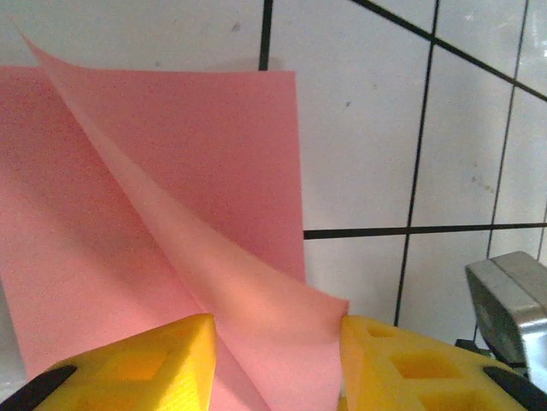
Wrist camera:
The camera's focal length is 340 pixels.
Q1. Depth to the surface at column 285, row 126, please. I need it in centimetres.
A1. 12.9 centimeters

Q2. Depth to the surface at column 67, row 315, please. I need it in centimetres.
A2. 9.6 centimeters

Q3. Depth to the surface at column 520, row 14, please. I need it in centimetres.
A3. 22.0 centimeters

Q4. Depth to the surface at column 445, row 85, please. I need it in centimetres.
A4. 18.4 centimeters

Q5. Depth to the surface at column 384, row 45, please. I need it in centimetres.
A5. 15.3 centimeters

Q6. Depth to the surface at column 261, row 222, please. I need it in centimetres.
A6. 12.9 centimeters

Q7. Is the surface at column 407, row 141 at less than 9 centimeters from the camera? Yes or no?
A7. no

